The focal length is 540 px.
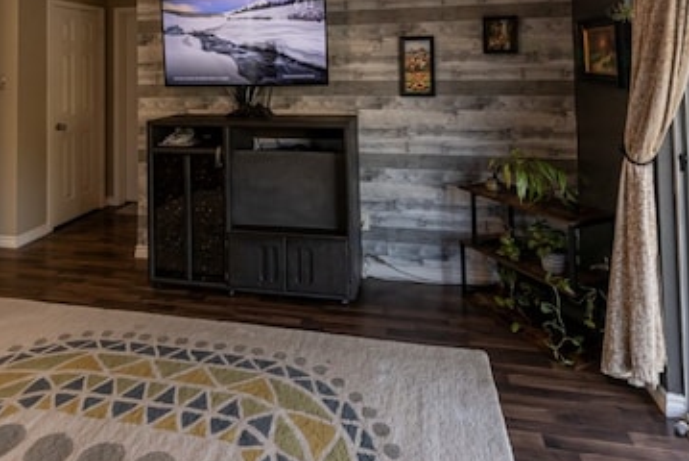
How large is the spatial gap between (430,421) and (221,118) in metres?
2.33

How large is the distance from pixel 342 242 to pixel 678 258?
68.0 inches

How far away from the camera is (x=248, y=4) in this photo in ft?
12.1

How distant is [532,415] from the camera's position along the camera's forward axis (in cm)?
234

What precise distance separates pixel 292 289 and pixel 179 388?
4.00ft

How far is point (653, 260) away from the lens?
2339 millimetres

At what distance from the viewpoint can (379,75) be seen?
375 centimetres

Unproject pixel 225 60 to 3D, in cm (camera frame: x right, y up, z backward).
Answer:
(-88, 125, -380)

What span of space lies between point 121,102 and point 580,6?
4.64m

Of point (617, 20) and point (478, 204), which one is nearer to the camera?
point (617, 20)

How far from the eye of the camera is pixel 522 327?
3.16m

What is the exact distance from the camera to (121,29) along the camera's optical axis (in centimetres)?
554

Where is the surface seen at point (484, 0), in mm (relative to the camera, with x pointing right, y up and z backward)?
(915, 1531, -3548)

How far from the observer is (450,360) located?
2.76 metres

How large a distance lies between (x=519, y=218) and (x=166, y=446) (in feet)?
8.75

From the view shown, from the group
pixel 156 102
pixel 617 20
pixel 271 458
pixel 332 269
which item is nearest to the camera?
pixel 271 458

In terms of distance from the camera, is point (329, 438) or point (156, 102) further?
point (156, 102)

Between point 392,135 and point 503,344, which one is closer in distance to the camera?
point 503,344

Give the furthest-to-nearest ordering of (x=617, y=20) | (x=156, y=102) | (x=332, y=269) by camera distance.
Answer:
1. (x=156, y=102)
2. (x=332, y=269)
3. (x=617, y=20)

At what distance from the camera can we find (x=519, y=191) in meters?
3.21

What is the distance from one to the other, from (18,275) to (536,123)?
12.4 ft

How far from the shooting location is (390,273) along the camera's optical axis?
13.0ft

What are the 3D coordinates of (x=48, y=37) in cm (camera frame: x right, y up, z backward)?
(-270, 177, -460)
